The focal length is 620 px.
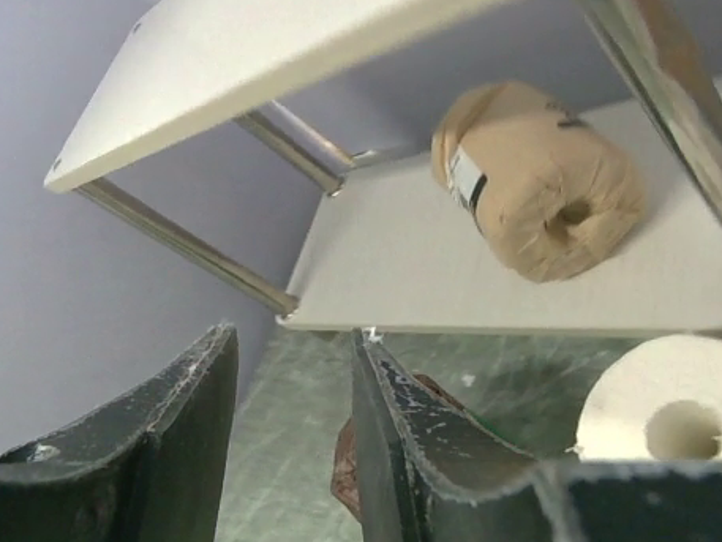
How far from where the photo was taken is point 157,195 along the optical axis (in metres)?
0.719

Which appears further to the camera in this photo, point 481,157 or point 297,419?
point 297,419

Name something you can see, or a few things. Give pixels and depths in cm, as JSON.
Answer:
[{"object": "shelf leg", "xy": [699, 116], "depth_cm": 24.6}]

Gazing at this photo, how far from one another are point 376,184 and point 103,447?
621mm

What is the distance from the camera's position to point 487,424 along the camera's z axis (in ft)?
1.709

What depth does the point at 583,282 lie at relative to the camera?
1.477ft

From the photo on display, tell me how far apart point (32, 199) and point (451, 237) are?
17.00 inches

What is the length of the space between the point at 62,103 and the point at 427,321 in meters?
0.454

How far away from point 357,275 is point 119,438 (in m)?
0.549

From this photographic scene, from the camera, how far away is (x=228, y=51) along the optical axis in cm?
33.9

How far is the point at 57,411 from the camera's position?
0.645m

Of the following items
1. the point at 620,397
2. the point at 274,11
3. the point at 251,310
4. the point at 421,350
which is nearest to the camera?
the point at 274,11

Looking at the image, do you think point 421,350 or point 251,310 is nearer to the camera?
point 421,350

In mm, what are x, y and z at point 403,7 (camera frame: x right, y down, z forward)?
(15, -96, 225)

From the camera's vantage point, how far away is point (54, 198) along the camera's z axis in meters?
0.639

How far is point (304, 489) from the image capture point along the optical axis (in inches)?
24.56

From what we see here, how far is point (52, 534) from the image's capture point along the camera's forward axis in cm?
5.1

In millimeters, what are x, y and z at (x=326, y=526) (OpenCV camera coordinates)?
(-33, 240, 581)
